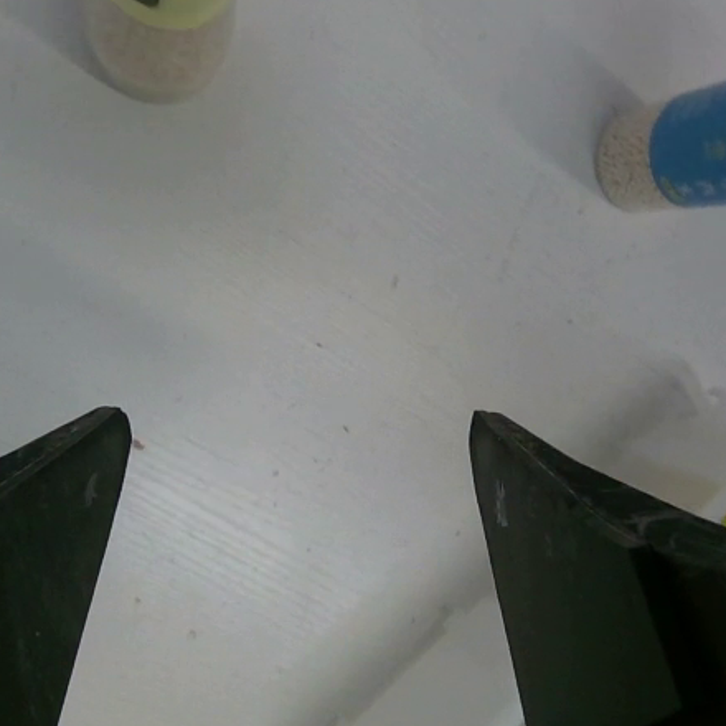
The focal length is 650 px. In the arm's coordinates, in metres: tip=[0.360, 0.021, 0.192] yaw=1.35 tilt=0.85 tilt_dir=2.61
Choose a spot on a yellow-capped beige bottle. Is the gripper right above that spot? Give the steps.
Yellow-capped beige bottle: pixel (159, 15)
Spot straight below the gripper: (192, 356)
Gap right in the image ≈ -0.020 m
Gap up in the image ≈ 0.122 m
Image right, in the arm's axes = (cos(yaw), sin(yaw)) = (cos(1.35), sin(1.35)) = (0.219, 0.976)
Image up, in the arm's axes = (-sin(yaw), cos(yaw)) = (-0.976, 0.219)
Move = gap right × image right + gap up × image up = -0.020 × (0.219, 0.976) + 0.122 × (-0.976, 0.219) = (-0.123, 0.007) m
New position = tip + move = (0.360, 0.021) + (-0.123, 0.007) = (0.237, 0.028) m
Distance to move = √((-0.123)² + 0.007²) = 0.123 m
Lined up (within 0.02 m)? 0.123 ≥ 0.02, so no
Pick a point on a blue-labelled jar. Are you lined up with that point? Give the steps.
Blue-labelled jar: pixel (720, 134)
Spot straight below the gripper: (192, 356)
Gap right in the image ≈ 0.223 m
Gap up in the image ≈ 0.101 m
Image right, in the arm's axes = (cos(yaw), sin(yaw)) = (cos(1.35), sin(1.35)) = (0.219, 0.976)
Image up, in the arm's axes = (-sin(yaw), cos(yaw)) = (-0.976, 0.219)
Move = gap right × image right + gap up × image up = 0.223 × (0.219, 0.976) + 0.101 × (-0.976, 0.219) = (-0.050, 0.240) m
New position = tip + move = (0.360, 0.021) + (-0.050, 0.240) = (0.310, 0.261) m
Distance to move = √((-0.050)² + 0.240²) = 0.245 m
Lined up (within 0.02 m)? 0.245 ≥ 0.02, so no
